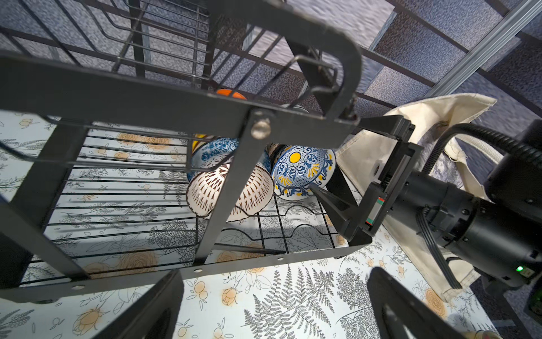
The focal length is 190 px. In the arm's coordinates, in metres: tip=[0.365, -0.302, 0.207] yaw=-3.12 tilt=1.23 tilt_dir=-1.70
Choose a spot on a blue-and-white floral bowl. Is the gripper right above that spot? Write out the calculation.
Blue-and-white floral bowl: at (217, 149)
Going straight down, the gripper lands at: (213, 318)
Offset right in the picture ≈ -0.042 m, after correcting for the viewing angle (in raw pixels, the point is right of the landing spot)
Offset up in the picture ≈ 0.142 m
Picture right, in the arm's axes = (cos(yaw), sin(yaw)) = (cos(-3.12), sin(-3.12)) = (-1.000, -0.022)
Picture up, in the arm's axes = (-sin(yaw), cos(yaw)) = (0.022, -1.000)
Move = offset right × picture right + offset up × picture up = -0.042 × (-1.000, -0.022) + 0.142 × (0.022, -1.000) = (0.045, -0.141) m
New position = tip + move = (0.365, -0.302) + (0.045, -0.141) = (0.410, -0.443) m
Distance to move = √(0.045² + (-0.141)²) = 0.148 m
Lined up (within 0.02 m)? 0.148 ≥ 0.02, so no
